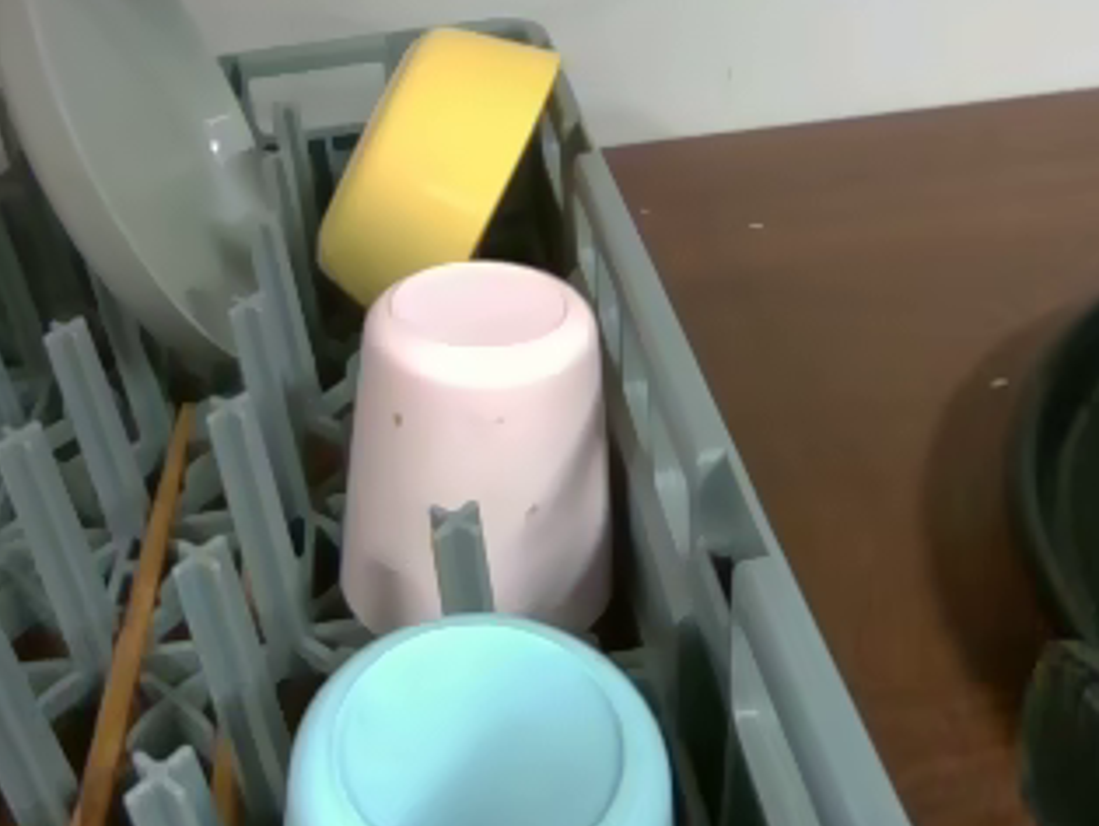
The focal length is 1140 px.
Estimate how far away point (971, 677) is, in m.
0.297
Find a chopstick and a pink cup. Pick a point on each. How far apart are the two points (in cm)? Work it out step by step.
Chopstick: at (113, 719), depth ~ 29.1 cm
Pink cup: at (481, 428), depth ~ 26.2 cm
Difference in the image plane ~ 12.2 cm
Depth difference = 29.1 - 26.2 = 2.9 cm
Total distance = sqrt(difference in the image plane**2 + depth difference**2) = sqrt(12.2**2 + 2.9**2) = 12.5 cm
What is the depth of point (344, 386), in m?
0.423
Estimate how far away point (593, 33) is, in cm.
59.8
